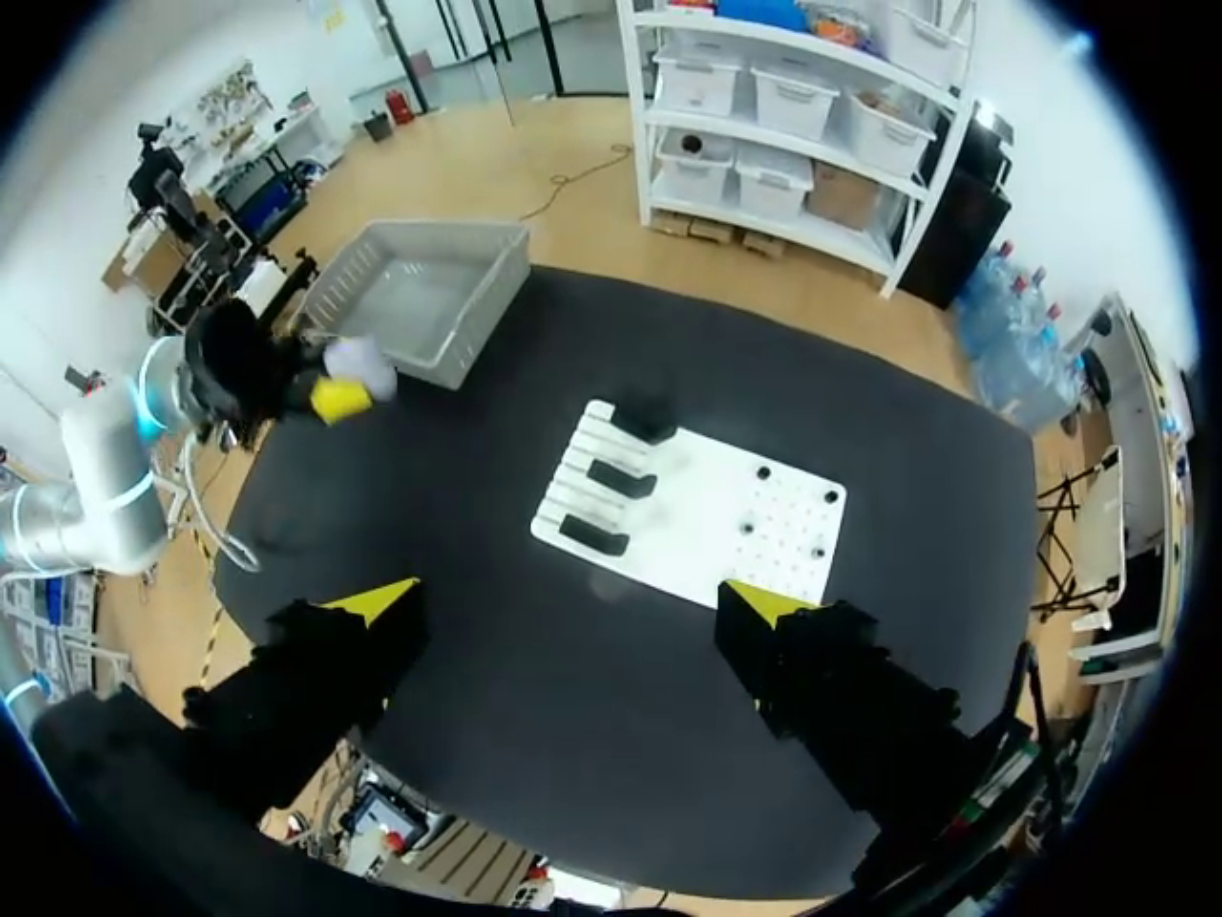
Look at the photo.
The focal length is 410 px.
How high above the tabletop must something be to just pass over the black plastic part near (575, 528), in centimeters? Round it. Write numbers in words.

Four centimetres.

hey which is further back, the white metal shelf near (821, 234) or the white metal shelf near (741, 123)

The white metal shelf near (821, 234).

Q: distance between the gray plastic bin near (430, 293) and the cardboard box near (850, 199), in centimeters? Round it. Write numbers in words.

One hundred sixty-four centimetres.

